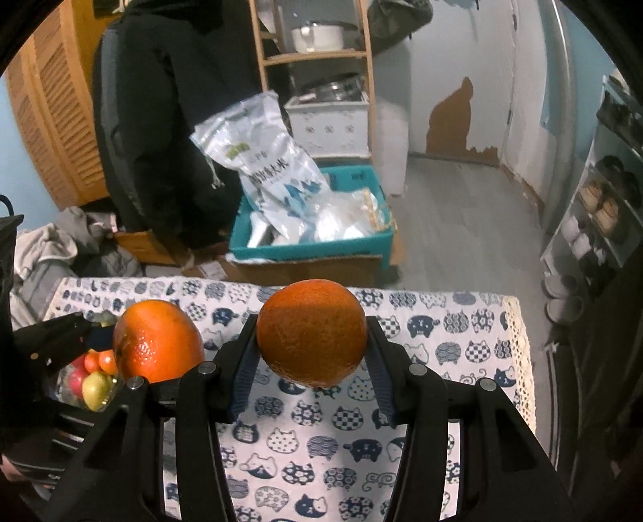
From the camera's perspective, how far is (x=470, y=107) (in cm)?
104.9

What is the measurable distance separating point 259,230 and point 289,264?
0.12m

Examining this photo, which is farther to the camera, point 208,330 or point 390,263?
point 390,263

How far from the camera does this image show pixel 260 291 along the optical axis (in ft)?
1.29

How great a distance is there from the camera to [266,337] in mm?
96

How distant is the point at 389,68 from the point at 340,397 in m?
1.01

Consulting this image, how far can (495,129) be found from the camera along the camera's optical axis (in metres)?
1.09

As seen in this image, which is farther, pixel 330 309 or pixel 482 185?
pixel 482 185

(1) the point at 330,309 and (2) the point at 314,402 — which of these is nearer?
(1) the point at 330,309

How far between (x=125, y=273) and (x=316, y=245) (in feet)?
3.12

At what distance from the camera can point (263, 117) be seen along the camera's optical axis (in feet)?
1.68

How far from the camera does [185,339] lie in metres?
0.12

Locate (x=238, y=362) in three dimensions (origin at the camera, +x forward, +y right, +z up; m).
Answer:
(0.080, -0.026, -0.036)

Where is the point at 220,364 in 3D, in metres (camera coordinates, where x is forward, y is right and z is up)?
(0.079, -0.032, -0.037)

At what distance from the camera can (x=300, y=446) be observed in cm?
25.5

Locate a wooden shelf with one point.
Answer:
(317,55)

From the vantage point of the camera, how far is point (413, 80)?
1035mm

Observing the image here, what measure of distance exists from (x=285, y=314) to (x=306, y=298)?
0.01 m

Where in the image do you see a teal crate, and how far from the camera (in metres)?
[313,249], 0.506 metres
